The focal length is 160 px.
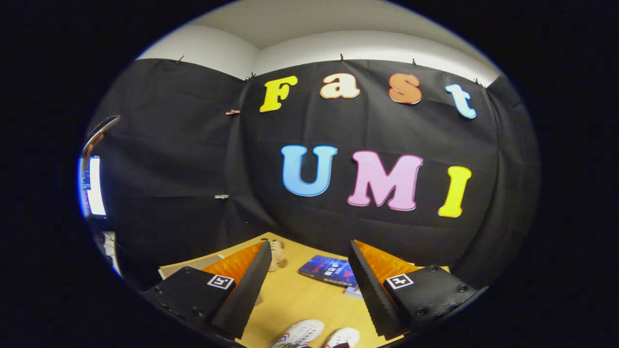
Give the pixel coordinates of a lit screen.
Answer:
[94,186]

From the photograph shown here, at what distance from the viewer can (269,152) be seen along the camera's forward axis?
1026 millimetres

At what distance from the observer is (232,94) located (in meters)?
1.077

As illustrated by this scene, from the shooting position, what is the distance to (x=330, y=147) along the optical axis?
2.779ft

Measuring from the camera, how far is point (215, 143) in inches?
39.92

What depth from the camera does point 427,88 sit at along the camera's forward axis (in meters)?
0.592

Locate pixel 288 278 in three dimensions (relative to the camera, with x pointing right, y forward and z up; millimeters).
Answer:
(-110, 553, -483)

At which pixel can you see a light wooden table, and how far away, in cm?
[295,295], 44.6 cm

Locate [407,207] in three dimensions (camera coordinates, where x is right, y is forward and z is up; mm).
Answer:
(472, 696, -156)

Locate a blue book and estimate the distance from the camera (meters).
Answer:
(326, 269), 0.574 meters

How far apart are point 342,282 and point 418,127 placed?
89.8 cm

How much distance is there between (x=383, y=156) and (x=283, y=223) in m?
0.781

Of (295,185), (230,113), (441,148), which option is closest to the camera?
(441,148)

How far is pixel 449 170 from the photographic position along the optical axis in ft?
1.955

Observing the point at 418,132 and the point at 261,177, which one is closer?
the point at 418,132

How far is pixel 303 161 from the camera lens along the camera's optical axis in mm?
916

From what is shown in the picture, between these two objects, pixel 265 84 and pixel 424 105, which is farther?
pixel 265 84

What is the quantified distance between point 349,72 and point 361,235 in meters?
1.145

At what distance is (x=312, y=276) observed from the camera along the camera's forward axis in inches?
21.71

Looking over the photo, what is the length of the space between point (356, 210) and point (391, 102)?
715 mm
